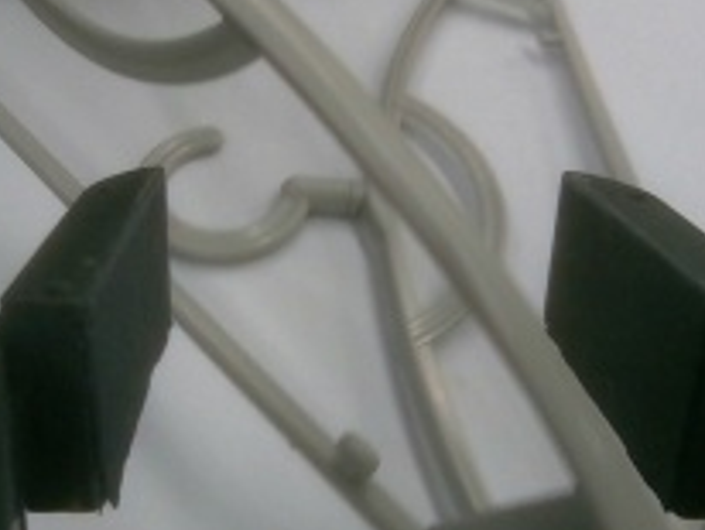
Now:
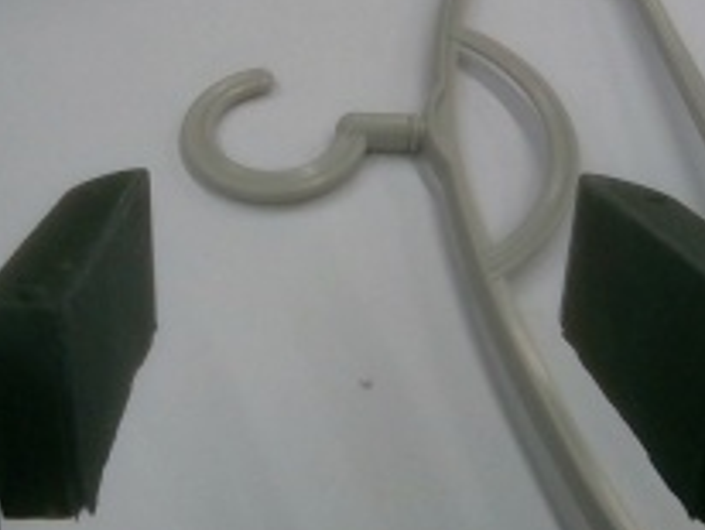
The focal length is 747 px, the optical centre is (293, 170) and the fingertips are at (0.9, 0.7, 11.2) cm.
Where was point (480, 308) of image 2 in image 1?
[405, 372]
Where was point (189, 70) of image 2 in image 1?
[143, 125]
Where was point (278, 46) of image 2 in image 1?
[230, 106]
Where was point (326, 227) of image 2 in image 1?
[266, 288]
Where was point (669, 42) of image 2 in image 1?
[597, 117]
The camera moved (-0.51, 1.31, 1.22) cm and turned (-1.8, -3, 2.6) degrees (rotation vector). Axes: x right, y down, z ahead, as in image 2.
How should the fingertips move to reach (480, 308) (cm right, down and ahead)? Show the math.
Match in image 1: (405, 372)
Lens distortion: small
With the camera's turn undone = (405, 372) rotated by (1.8, 3, -2.6) degrees = (453, 343)
Parallax in y = 343 - 308 = 35 px
Pixels from centre = 343 - 170 = 173 px
Depth = (focal length * move down - pixels from centre * move ahead) / parallax = (747 * 1.31 - 173 * 1.22) / 35 = (978.57 - 211.06) / 35 = 767.51 / 35 = 21.9 cm
Right of the camera = (x - centre x) * depth / focal length = (480 - 293) * 21.9 / 747 = 5.5 cm
Down from the camera = (y - centre y) * depth / focal length = (308 - 170) * 21.9 / 747 = 4.0 cm
From the fingertips = (right, down, depth) - fingertips = (5.5, 4.0, 21.9) - (0.9, 0.7, 11.2) = (4.6, 3.3, 10.7) cm
Between the fingers? no
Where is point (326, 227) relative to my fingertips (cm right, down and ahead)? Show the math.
Match in image 1: (266, 288)
Lens distortion: small
With the camera's turn undone = (266, 288) rotated by (1.8, 3, -2.6) degrees = (310, 264)
Parallax in y = 264 - 227 = 37 px
Pixels from centre = 264 - 170 = 94 px
Depth = (focal length * move down - pixels from centre * move ahead) / parallax = (747 * 1.31 - 94 * 1.22) / 37 = (978.57 - 114.68) / 37 = 863.89 / 37 = 23.3 cm
Right of the camera = (x - centre x) * depth / focal length = (326 - 293) * 23.3 / 747 = 1.0 cm
Down from the camera = (y - centre y) * depth / focal length = (227 - 170) * 23.3 / 747 = 1.8 cm
From the fingertips = (right, down, depth) - fingertips = (1.0, 1.8, 23.3) - (0.9, 0.7, 11.2) = (0.1, 1.1, 12.1) cm
Between the fingers? no
